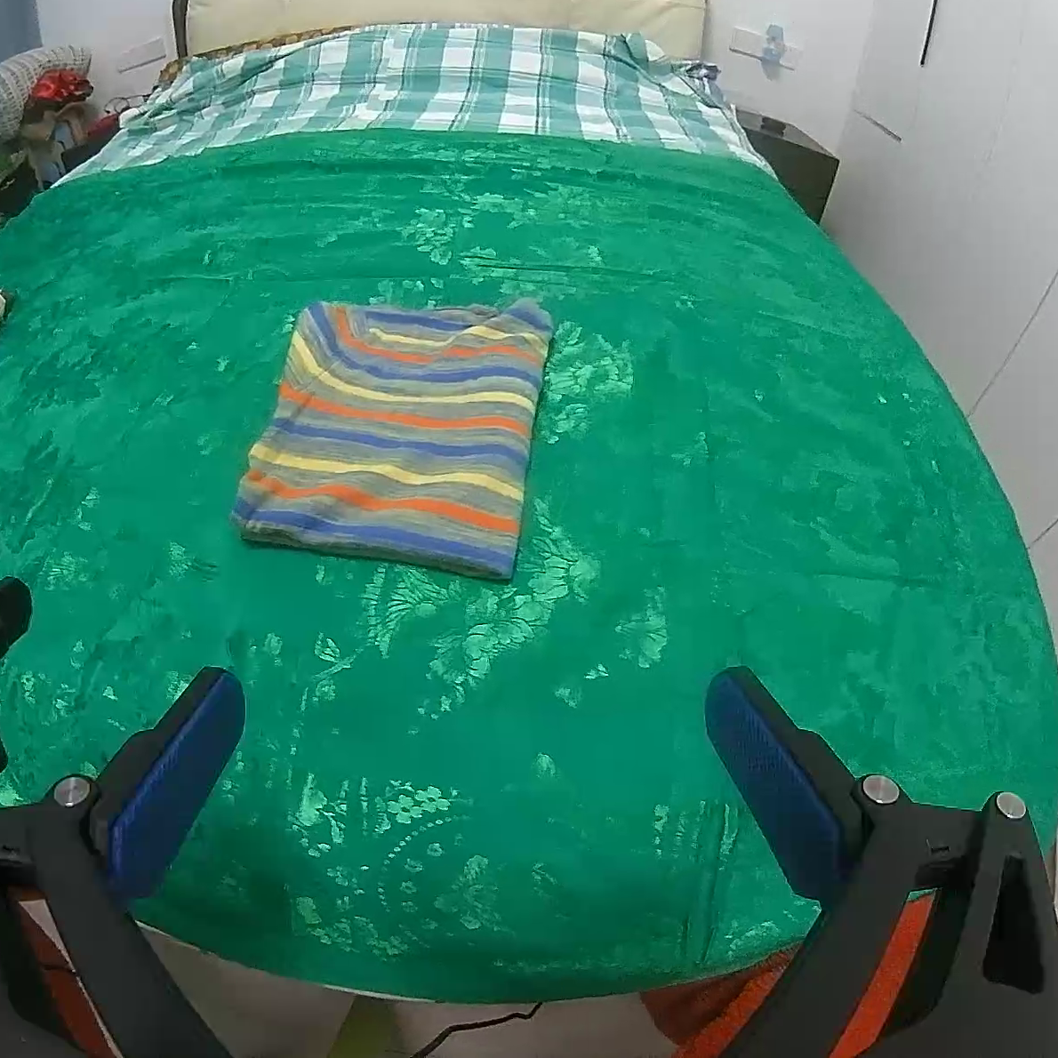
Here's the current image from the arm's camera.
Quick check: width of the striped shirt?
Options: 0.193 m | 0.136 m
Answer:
0.193 m
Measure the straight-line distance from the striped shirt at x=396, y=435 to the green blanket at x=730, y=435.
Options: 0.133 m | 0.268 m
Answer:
0.268 m
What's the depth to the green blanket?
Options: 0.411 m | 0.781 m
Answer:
0.411 m
